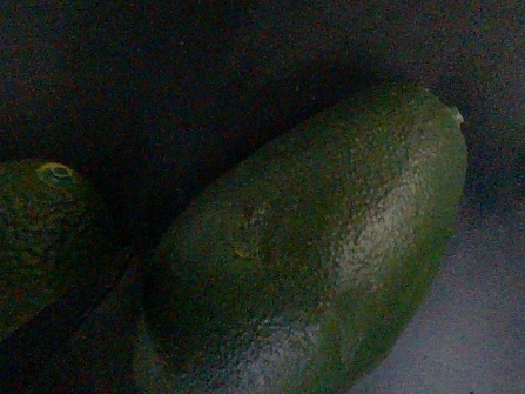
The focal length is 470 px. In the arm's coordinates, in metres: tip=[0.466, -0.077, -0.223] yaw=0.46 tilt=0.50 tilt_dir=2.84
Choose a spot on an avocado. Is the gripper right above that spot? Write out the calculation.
Avocado: pixel (302, 275)
Spot straight below the gripper: (326, 256)
Offset right in the image ≈ 0.000 m
Offset up in the image ≈ 0.003 m
Image right, in the arm's axes = (cos(yaw), sin(yaw)) = (cos(0.46), sin(0.46)) = (0.896, 0.444)
Image up, in the arm's axes = (-sin(yaw), cos(yaw)) = (-0.444, 0.896)
Move = offset right × image right + offset up × image up = 0.000 × (0.896, 0.444) + 0.003 × (-0.444, 0.896) = (-0.001, 0.003) m
New position = tip + move = (0.466, -0.077) + (-0.001, 0.003) = (0.465, -0.074) m
Distance to move = √((-0.001)² + 0.003²) = 0.003 m
Lined up (within 0.02 m)? 0.003 < 0.02, so yes
